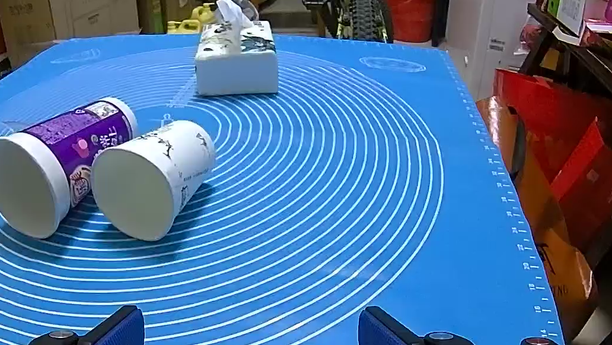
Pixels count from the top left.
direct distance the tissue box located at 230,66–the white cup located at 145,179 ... 9.1 inches.
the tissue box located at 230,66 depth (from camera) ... 17.7 inches.
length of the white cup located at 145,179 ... 3.5 inches.
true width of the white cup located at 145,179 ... 2.3 inches.
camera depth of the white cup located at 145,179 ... 10.4 inches.
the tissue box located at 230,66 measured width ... 3.4 inches.
